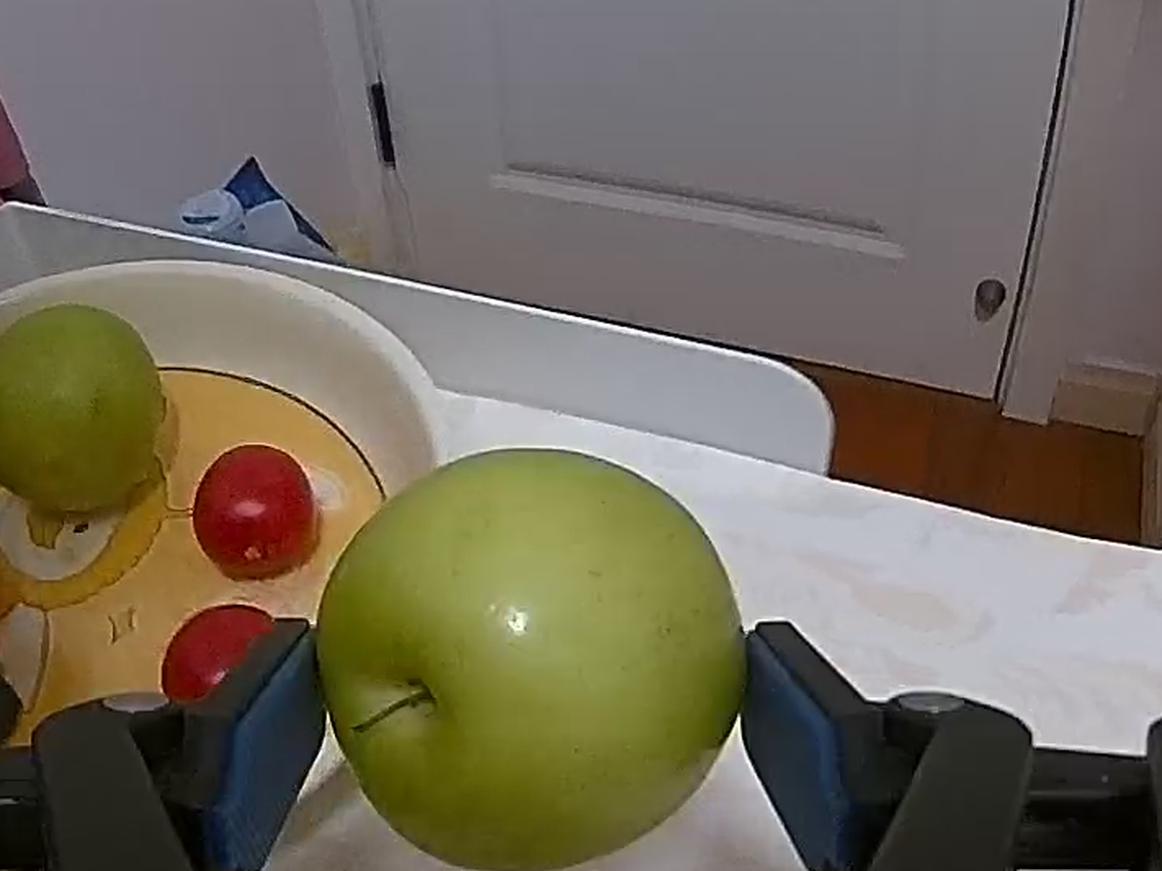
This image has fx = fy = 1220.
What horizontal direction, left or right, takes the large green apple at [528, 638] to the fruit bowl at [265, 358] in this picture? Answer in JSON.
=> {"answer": "left"}
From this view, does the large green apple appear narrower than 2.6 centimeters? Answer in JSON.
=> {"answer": false}
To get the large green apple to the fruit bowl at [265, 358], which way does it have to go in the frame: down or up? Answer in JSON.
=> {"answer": "up"}
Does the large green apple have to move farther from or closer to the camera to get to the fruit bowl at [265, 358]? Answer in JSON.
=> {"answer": "farther"}
